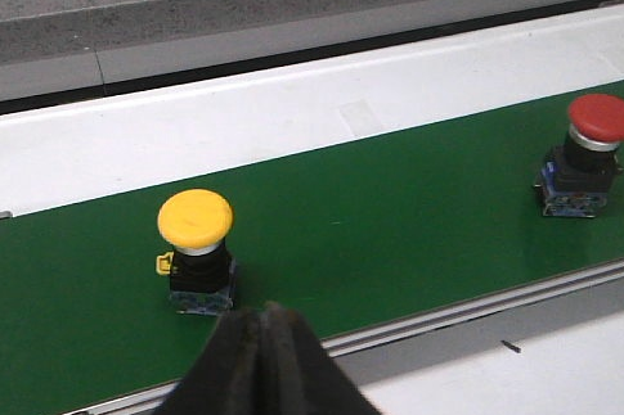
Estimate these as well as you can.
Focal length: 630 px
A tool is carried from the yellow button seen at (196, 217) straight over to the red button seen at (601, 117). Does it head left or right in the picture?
right

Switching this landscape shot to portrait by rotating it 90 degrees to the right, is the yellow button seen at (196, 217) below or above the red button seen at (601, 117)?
above

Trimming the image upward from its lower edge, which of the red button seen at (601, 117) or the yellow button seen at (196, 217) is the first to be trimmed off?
the yellow button

